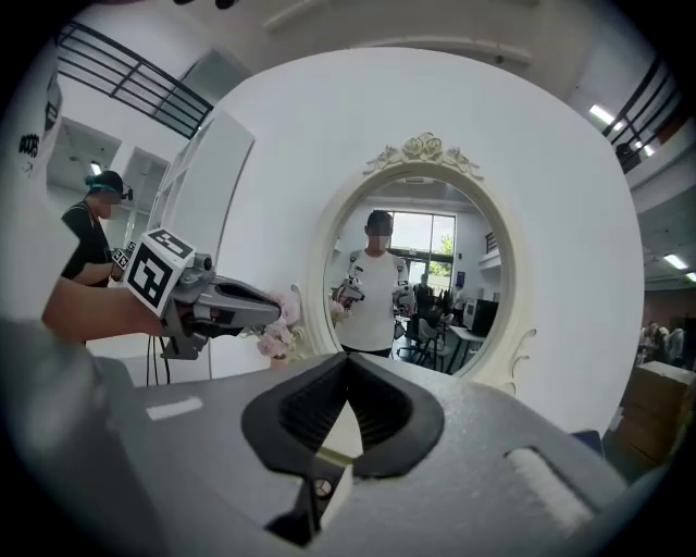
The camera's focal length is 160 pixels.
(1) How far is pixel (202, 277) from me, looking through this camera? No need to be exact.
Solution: 17 cm
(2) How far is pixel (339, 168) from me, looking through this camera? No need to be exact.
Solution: 43 cm
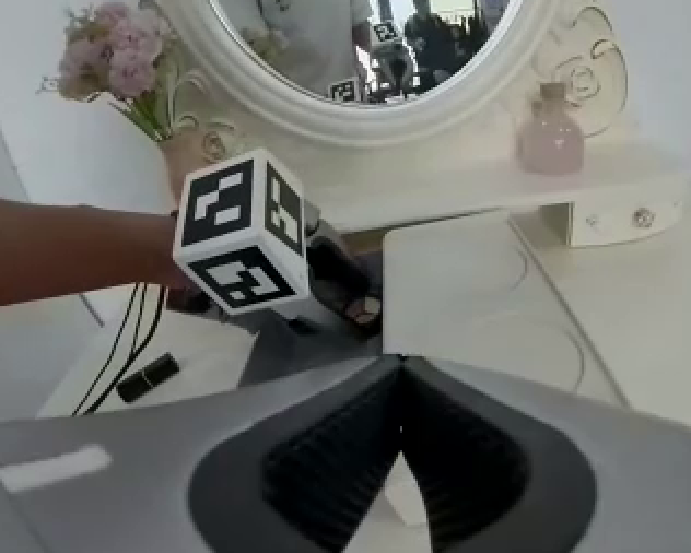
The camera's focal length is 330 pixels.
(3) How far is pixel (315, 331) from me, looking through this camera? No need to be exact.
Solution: 30 cm
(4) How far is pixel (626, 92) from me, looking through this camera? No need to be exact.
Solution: 30 cm
